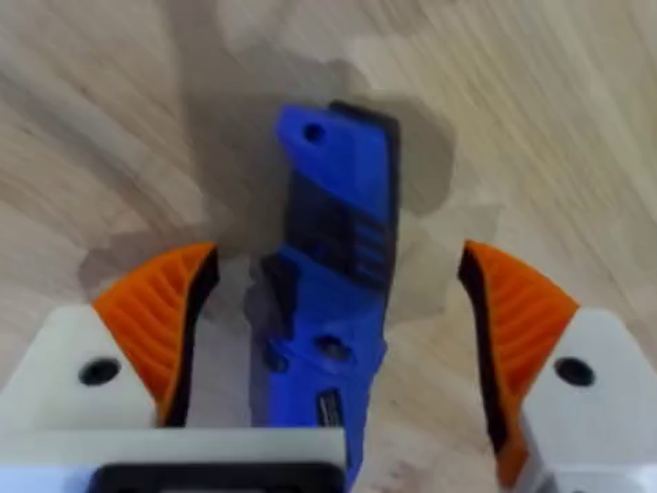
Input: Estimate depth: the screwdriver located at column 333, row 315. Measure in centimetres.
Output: 16.2 cm.
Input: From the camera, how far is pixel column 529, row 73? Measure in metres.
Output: 0.207 m.
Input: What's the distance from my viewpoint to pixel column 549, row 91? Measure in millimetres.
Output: 215 mm.
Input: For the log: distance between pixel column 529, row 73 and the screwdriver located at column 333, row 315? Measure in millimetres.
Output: 133 mm.
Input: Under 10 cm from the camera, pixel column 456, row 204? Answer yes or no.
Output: No.
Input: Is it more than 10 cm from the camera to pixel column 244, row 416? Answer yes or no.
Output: Yes.
